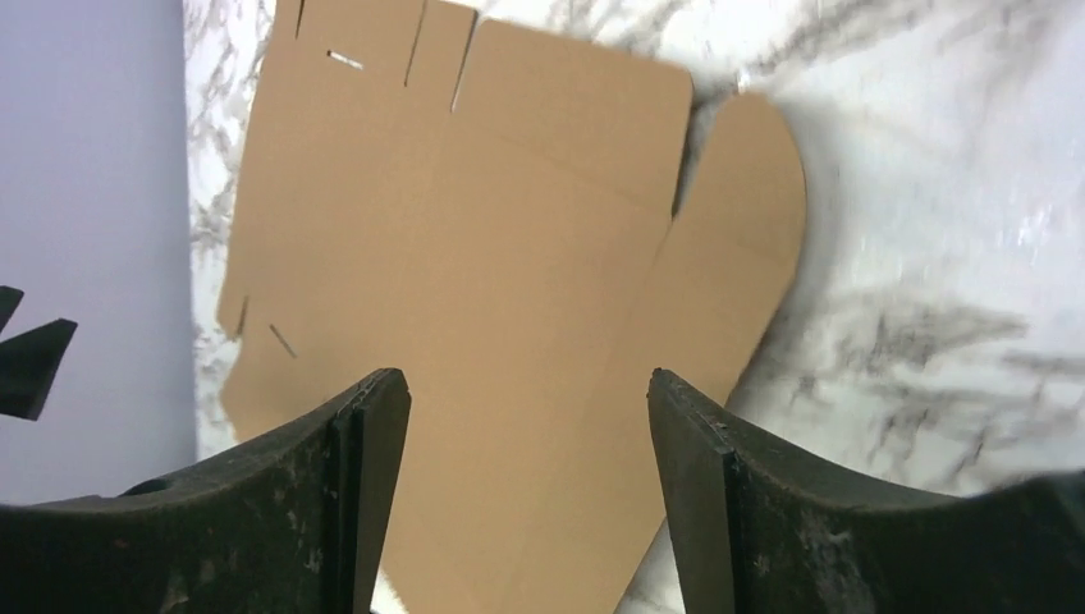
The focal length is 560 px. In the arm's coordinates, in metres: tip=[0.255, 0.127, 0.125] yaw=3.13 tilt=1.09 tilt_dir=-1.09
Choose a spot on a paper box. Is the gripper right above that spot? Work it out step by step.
Paper box: pixel (472, 255)
Going straight down, the gripper lands at: (714, 359)
Gap right in the image ≈ -0.153 m
Gap up in the image ≈ 0.057 m
Image right, in the arm's axes = (cos(yaw), sin(yaw)) = (cos(3.13), sin(3.13)) = (-1.000, 0.012)
Image up, in the arm's axes = (-sin(yaw), cos(yaw)) = (-0.012, -1.000)
Move = gap right · image right + gap up · image up = -0.153 · (-1.000, 0.012) + 0.057 · (-0.012, -1.000) = (0.152, -0.059) m
New position = tip + move = (0.255, 0.127) + (0.152, -0.059) = (0.407, 0.068) m
Distance to move = √(0.152² + (-0.059)²) = 0.163 m
Lined up (within 0.02 m)? 0.163 ≥ 0.02, so no
